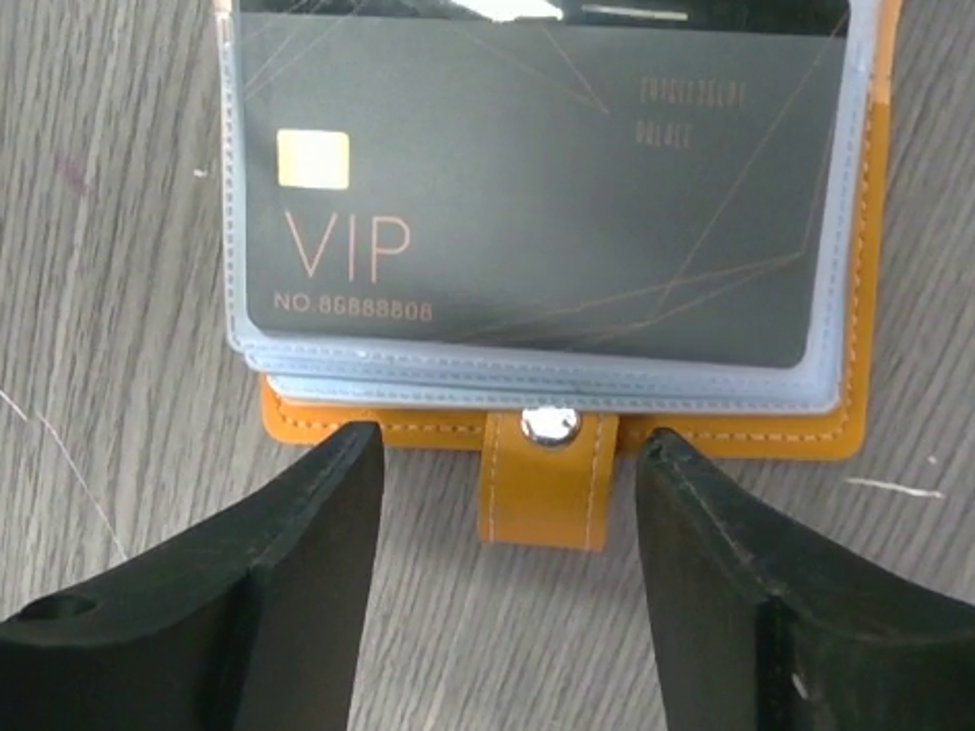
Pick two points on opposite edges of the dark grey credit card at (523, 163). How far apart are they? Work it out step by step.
True size ≈ 8.5 cm
Endpoints: (245, 150), (825, 179)
Size in the image = sqrt((825 - 245)^2 + (179 - 150)^2) = 581 px
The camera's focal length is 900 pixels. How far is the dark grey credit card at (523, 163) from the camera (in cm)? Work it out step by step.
Depth = focal length * true size / size in the image = 900 * 8.5 / 581 = 13.2 cm
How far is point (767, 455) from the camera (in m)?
0.15
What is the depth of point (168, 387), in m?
0.16
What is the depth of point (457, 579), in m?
0.17
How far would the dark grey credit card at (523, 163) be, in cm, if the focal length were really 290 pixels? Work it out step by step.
Depth = focal length * true size / size in the image = 290 * 8.5 / 581 = 4.2 cm
